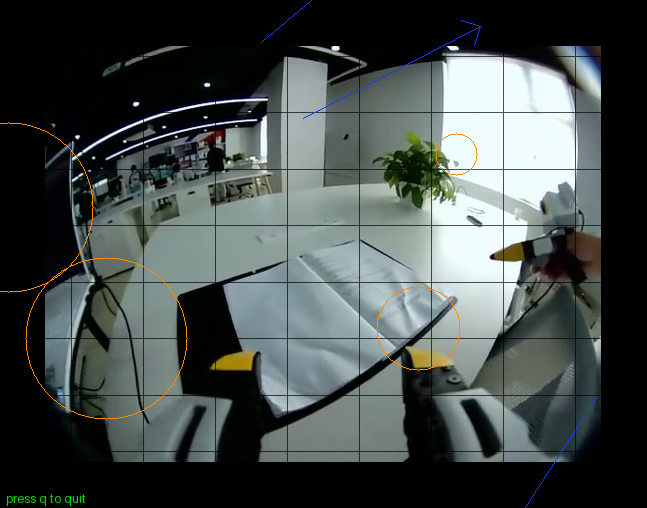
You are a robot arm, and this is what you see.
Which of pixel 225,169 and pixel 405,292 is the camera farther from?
pixel 225,169
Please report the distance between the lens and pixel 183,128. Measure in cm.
432.1
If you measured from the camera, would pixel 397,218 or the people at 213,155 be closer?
pixel 397,218
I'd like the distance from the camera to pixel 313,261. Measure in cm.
44.5
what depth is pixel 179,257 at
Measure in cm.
49.2
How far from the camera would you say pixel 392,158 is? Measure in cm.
86.2
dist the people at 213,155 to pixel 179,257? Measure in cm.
422.0
